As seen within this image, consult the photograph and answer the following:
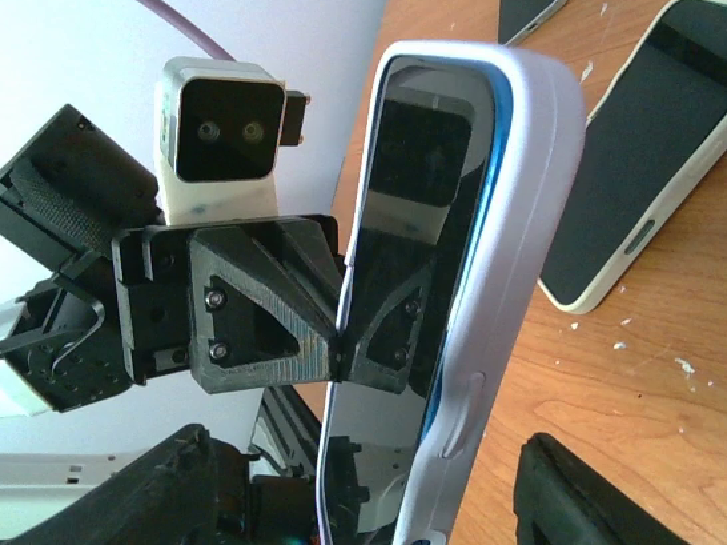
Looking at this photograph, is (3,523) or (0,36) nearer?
(3,523)

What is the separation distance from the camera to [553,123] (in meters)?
0.080

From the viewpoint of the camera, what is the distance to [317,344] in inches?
6.28

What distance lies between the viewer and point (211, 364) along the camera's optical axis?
197 mm

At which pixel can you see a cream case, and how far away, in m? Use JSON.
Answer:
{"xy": [655, 140], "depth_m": 0.236}

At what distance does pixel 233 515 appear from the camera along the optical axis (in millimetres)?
426

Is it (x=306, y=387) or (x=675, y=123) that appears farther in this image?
(x=306, y=387)

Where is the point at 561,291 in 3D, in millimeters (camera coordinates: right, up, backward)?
(102, -10, -267)

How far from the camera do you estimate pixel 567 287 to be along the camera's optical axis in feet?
0.867

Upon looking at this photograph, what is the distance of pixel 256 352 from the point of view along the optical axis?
19.9 centimetres

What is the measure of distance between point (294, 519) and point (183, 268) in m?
0.334

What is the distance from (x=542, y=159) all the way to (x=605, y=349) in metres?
0.197

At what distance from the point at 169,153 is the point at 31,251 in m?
0.129

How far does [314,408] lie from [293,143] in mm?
412

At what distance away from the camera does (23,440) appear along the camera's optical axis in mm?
678

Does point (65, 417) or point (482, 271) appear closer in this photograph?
point (482, 271)

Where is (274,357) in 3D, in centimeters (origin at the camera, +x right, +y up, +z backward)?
(-3.1, -2.9, -18.0)

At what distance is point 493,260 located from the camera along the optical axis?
0.287 ft
